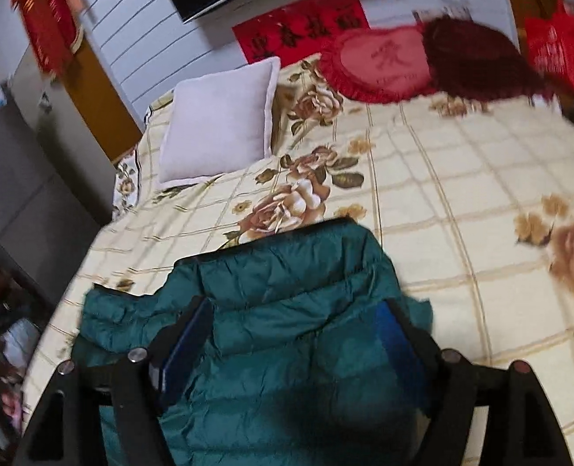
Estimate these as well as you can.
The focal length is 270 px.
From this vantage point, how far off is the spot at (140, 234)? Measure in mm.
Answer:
Approx. 661 millimetres
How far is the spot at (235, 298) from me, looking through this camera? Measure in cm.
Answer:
Approx. 26.0 centimetres
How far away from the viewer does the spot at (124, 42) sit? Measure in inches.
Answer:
Approx. 31.6 inches
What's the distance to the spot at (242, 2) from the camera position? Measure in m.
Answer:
Approx. 0.702 metres
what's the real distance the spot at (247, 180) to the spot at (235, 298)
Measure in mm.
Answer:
Approx. 402 millimetres
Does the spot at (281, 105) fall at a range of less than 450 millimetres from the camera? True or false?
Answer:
False
